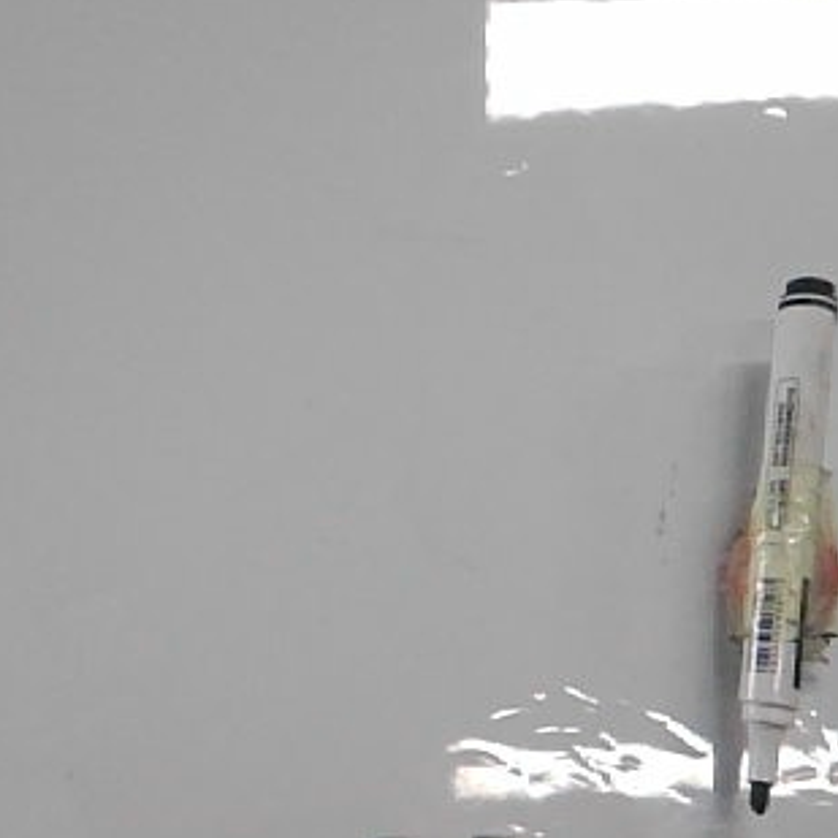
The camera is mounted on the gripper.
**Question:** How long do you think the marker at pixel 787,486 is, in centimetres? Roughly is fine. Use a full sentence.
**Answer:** In real life, the marker at pixel 787,486 is about 14cm long.

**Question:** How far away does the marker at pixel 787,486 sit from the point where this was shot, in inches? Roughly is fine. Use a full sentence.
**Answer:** The camera sees the marker at pixel 787,486 at a depth of 13in.

